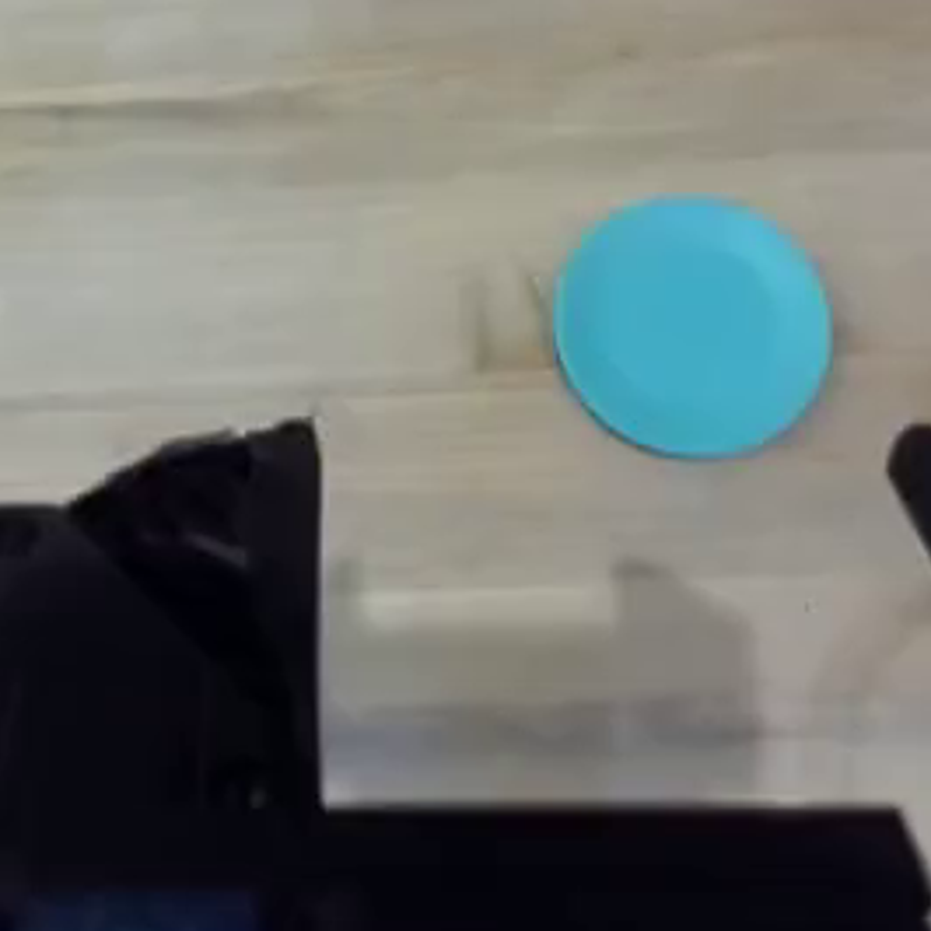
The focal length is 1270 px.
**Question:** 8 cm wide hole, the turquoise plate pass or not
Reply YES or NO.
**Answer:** NO.

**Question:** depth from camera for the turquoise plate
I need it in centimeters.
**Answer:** 53.9 cm.

